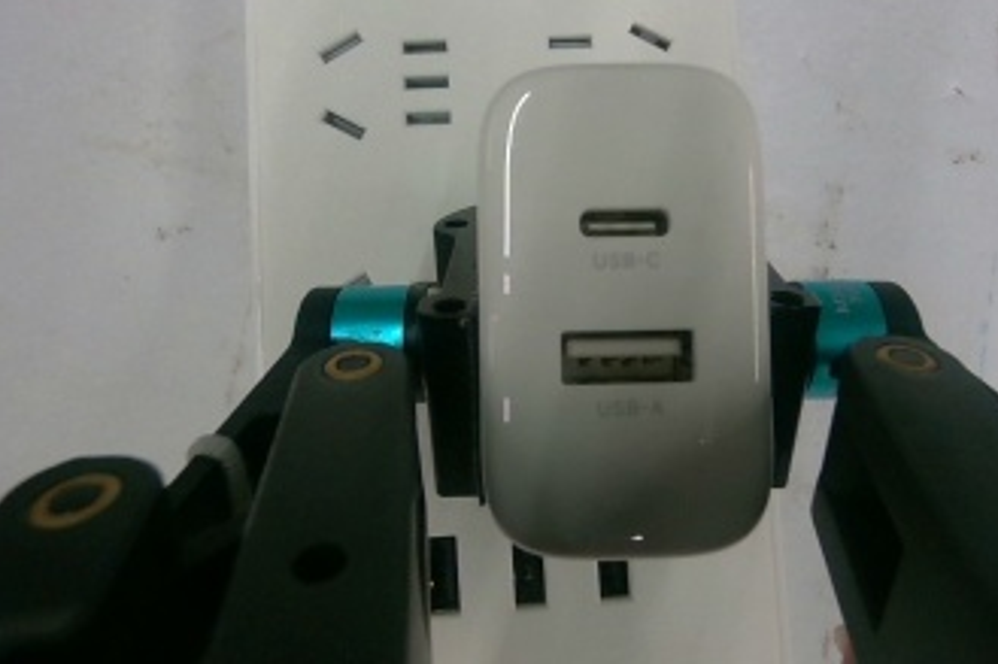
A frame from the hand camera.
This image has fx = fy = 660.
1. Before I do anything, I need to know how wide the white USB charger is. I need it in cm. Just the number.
3.4
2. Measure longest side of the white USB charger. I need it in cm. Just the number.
5.8
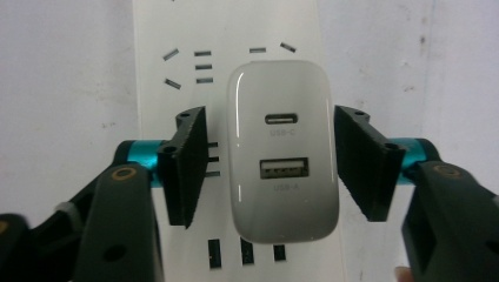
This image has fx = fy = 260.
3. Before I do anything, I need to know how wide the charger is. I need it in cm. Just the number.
3.2
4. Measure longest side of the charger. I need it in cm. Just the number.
5.4
